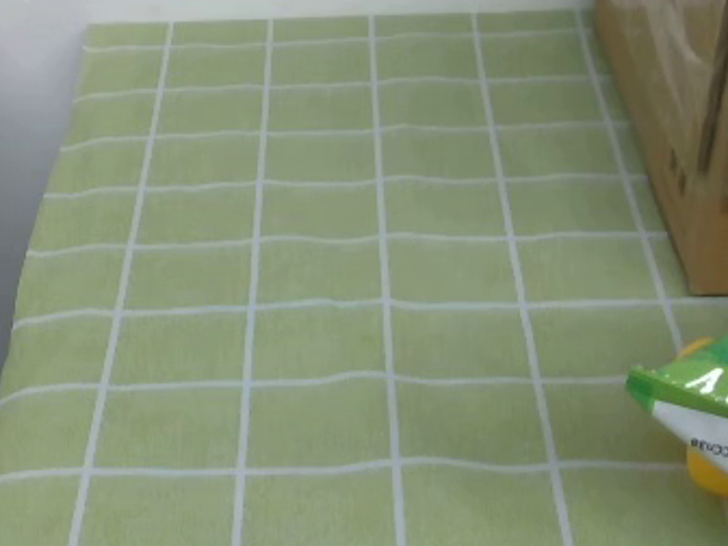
<question>Depth reading at the spot at pixel 66,373?
1. 74.5 cm 2. 43.9 cm</question>
<answer>2</answer>
<question>How far from the spot at pixel 668,401 is the spot at pixel 505,399?
1. 17.0 cm 2. 8.6 cm</question>
<answer>2</answer>
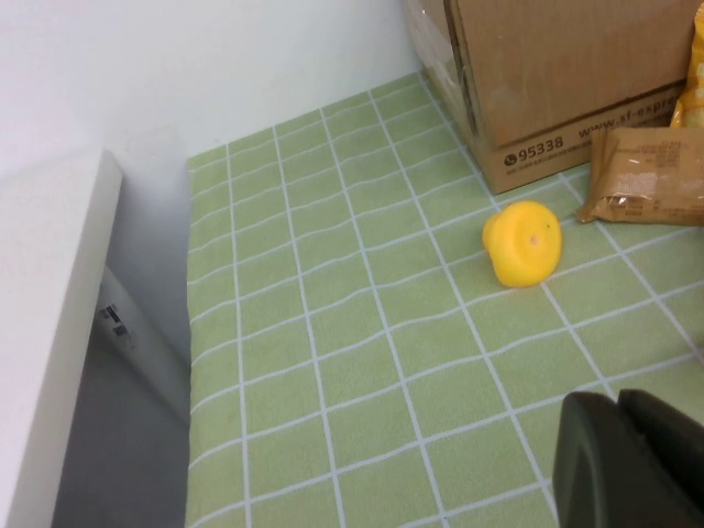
<question>Depth reading at the spot at pixel 81,190?
1. 38.0 cm 2. 57.5 cm 3. 87.0 cm 4. 25.1 cm</question>
<answer>2</answer>
<question>How far from the brown packet seen at 649,176 is the spot at pixel 594,189?
1. 3.4 cm 2. 2.4 cm</question>
<answer>1</answer>
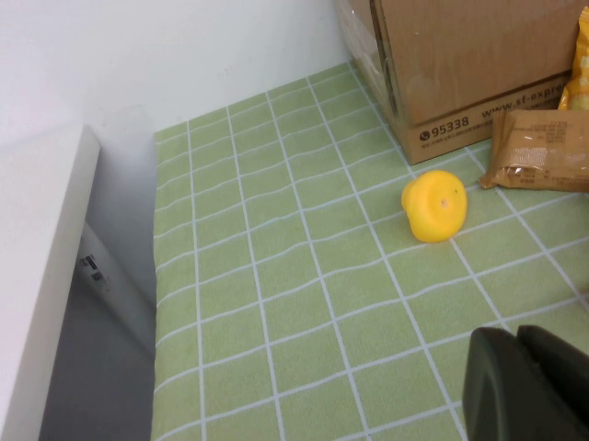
<question>Depth reading at the brown packet seen at 543,152?
1. 24.1 cm 2. 39.1 cm</question>
<answer>2</answer>
<question>How far from the brown packet seen at 543,152 is the yellow toy seen at 434,205?
1. 6.0 cm 2. 8.7 cm</question>
<answer>2</answer>
